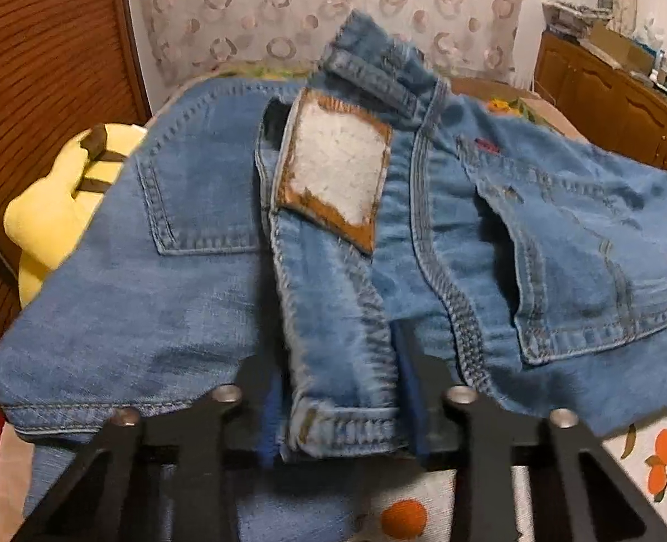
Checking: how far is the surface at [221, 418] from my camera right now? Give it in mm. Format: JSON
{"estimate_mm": 68}
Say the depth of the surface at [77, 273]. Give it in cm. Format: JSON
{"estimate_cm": 12.7}
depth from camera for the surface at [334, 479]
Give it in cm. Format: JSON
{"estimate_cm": 10.0}
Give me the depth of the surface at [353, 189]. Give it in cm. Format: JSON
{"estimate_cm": 13.7}
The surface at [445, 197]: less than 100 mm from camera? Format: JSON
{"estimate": false}
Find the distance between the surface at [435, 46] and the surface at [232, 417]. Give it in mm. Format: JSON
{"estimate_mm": 2024}
